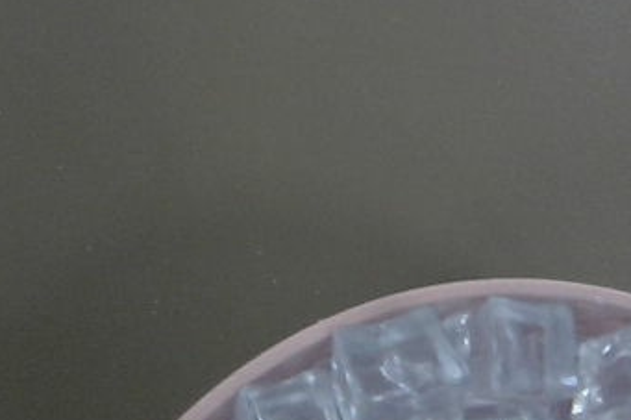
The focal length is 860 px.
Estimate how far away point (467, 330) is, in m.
0.182
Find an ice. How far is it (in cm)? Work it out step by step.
Position in the image: (402, 372)
Endpoints: (337, 399), (461, 363)
Size in the image = √((461 - 337)² + (399 - 363)²) = 129 px
Real size ≈ 2.7 cm
Distance = focal length × real size / size in the image = 860 × 2.7 / 129 = 18.0 cm
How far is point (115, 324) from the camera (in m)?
0.269
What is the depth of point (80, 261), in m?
0.274
